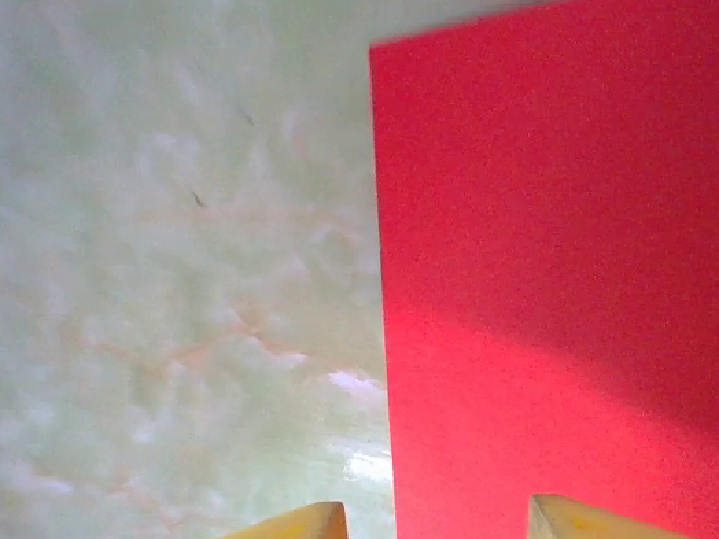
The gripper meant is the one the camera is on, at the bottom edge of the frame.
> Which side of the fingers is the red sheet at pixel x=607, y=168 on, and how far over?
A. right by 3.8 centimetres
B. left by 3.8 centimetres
A. right by 3.8 centimetres
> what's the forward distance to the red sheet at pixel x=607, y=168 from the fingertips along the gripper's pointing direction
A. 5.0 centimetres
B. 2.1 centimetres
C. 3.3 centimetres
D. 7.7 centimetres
A. 5.0 centimetres
